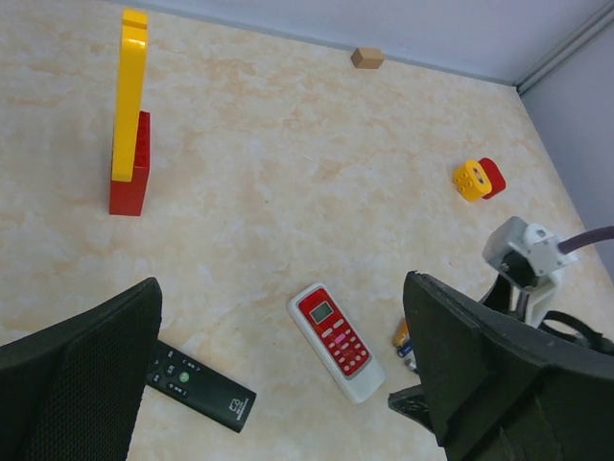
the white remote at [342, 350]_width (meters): 0.054
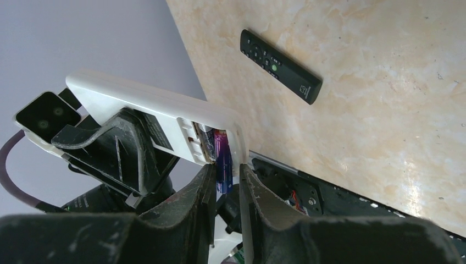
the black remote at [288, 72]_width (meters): 0.035
